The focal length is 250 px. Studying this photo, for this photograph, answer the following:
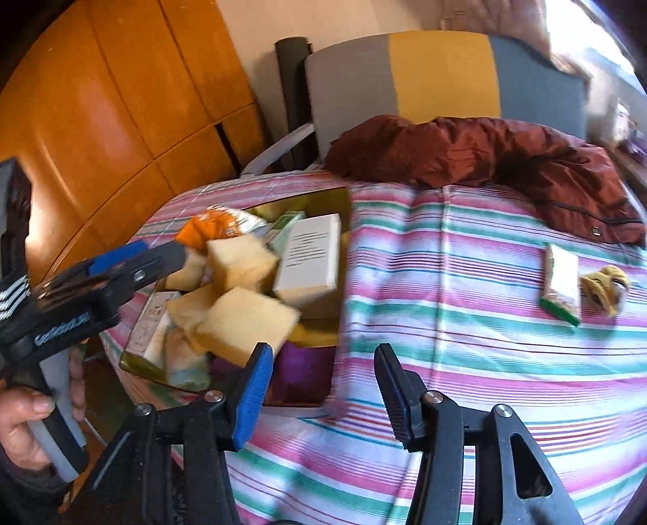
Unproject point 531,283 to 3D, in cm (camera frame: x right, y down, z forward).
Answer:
(23.3, 0.0, 20.4)

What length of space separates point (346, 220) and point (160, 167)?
0.96 metres

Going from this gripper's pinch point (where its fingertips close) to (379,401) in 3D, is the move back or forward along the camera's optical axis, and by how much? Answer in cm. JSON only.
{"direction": "forward", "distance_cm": 5.0}

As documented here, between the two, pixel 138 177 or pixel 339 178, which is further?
pixel 138 177

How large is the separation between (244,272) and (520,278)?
0.29m

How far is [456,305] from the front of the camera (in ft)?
0.71

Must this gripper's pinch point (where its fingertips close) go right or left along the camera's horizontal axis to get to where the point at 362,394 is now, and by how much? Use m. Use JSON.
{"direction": "right", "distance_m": 0.032}

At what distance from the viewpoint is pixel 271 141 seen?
4.409 feet

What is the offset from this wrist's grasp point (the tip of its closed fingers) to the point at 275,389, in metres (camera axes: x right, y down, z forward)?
(-0.039, 0.050, 0.059)

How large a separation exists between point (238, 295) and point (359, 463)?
16.7 cm

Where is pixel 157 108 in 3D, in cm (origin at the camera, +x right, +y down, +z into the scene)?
(-70.9, -75.5, 68.8)

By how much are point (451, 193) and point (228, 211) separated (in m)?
0.33

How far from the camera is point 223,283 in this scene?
0.705 feet

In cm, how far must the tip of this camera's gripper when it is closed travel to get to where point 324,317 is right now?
10.8

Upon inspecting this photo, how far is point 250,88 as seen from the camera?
1078 mm

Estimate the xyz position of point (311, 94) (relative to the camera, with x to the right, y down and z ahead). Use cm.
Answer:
(-4.3, -79.1, 81.9)

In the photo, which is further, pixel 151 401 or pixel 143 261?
pixel 151 401

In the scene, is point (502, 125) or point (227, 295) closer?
point (227, 295)

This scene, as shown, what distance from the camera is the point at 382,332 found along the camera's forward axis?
22.3 centimetres

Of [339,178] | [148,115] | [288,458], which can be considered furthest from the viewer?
[148,115]

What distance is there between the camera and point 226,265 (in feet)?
0.69

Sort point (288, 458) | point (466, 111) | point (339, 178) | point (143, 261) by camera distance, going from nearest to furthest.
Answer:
point (143, 261) → point (288, 458) → point (339, 178) → point (466, 111)

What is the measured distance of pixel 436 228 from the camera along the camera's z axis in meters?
0.29

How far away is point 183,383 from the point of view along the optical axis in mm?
200

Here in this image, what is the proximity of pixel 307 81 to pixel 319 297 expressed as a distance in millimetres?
1038

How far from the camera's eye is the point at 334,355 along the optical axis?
0.19 meters

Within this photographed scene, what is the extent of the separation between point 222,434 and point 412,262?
0.827ft
